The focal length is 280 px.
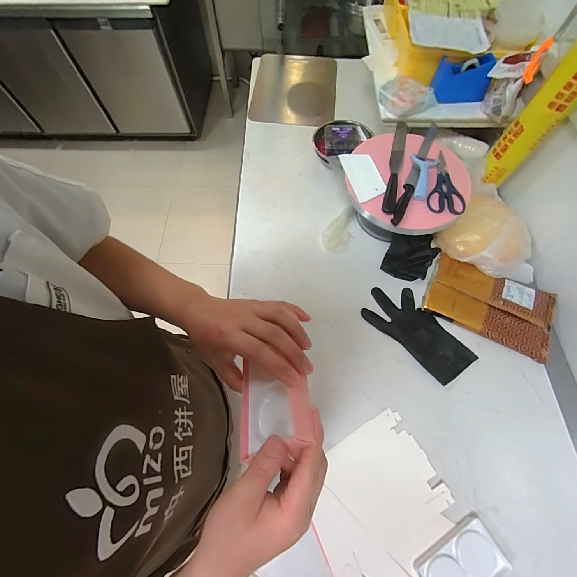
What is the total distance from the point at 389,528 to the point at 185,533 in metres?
0.372

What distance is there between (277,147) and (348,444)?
847 millimetres

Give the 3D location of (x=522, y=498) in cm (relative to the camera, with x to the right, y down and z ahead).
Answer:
(43.8, 39.4, 52.1)

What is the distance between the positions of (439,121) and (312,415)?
0.866m

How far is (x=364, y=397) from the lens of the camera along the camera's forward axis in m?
0.602

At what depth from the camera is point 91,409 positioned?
0.728 ft

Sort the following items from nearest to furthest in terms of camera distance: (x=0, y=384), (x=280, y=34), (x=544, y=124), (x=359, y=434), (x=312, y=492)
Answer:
(x=0, y=384) < (x=312, y=492) < (x=359, y=434) < (x=544, y=124) < (x=280, y=34)

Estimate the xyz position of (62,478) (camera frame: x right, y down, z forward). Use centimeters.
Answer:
(-15.3, 12.9, 19.2)

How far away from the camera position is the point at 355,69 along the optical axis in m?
1.065

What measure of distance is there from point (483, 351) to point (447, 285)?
0.163 m

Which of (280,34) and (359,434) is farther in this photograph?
(280,34)

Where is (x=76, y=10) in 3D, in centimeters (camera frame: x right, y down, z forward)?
(-107.7, -141.1, 145.3)

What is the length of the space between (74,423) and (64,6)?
88.00 inches

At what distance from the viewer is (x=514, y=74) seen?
0.642 meters

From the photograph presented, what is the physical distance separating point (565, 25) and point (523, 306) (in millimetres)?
661

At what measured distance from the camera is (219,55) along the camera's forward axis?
2.187 metres

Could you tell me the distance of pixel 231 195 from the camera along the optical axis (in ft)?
6.423

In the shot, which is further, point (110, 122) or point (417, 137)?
point (110, 122)

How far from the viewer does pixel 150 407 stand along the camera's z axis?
0.276 metres

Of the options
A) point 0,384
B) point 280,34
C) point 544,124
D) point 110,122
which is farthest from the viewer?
point 110,122

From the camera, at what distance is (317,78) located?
1053 millimetres

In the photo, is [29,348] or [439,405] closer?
[29,348]

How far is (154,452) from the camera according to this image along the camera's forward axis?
268 millimetres
